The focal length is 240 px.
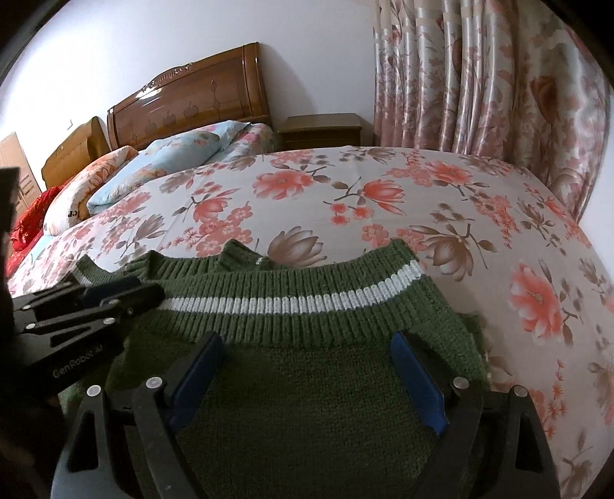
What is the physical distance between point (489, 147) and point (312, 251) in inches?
15.72

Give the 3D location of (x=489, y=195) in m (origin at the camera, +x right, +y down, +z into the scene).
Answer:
(0.239, -0.094, 0.227)

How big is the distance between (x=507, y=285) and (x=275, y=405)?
0.640 ft

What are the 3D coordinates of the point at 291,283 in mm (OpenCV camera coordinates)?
(-8, 9, 140)

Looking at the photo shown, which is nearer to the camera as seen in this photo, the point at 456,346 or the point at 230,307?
the point at 456,346

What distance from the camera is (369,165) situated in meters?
0.288

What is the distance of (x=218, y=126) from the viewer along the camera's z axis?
110.3 centimetres

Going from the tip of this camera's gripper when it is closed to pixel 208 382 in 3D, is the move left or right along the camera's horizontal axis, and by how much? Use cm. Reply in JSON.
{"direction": "left", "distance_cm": 4.4}

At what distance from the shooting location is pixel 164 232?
24.8 cm

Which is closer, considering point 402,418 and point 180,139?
point 402,418

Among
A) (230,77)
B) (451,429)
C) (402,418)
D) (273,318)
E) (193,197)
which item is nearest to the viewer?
(451,429)

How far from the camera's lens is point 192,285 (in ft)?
0.497

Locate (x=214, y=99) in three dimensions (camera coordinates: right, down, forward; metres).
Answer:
(-0.610, -1.133, 1.213)

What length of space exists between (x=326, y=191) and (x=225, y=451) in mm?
250

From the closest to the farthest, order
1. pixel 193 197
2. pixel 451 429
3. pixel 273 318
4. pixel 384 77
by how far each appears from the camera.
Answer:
pixel 451 429 < pixel 273 318 < pixel 193 197 < pixel 384 77

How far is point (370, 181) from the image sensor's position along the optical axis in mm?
259

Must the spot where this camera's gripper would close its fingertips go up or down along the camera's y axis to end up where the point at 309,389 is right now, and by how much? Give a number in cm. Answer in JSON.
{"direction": "down", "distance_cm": 2.0}

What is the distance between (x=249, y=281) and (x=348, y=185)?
17.2cm

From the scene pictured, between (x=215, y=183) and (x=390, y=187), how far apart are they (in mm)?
236

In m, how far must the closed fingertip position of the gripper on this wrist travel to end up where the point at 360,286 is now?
0.040

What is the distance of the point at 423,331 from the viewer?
105 mm

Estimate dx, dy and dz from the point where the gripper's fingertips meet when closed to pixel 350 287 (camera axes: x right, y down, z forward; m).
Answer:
(0.024, -0.025, 0.003)

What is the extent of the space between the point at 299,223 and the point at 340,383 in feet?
0.507

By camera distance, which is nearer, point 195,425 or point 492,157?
point 195,425

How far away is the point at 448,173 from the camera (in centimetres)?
26.5

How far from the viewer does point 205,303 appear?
140 millimetres

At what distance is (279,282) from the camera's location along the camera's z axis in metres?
0.141
